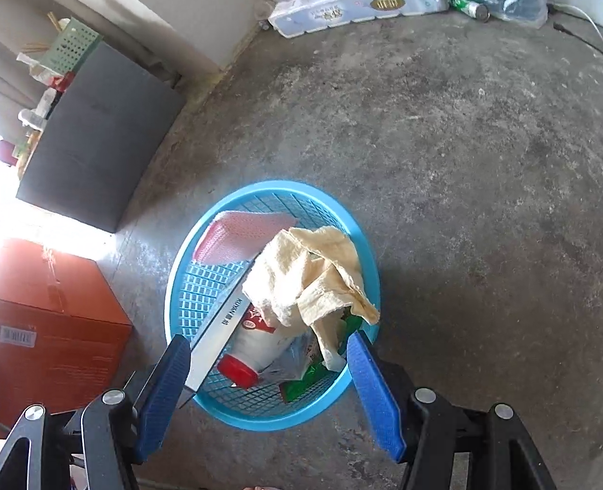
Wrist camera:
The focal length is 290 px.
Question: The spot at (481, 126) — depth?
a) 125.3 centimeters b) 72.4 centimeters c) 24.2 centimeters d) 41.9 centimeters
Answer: d)

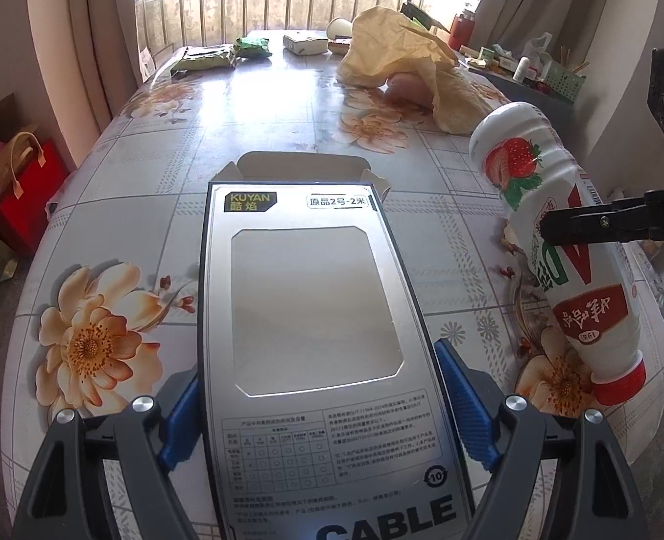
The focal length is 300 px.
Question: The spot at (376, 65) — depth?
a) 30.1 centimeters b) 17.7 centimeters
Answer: a)

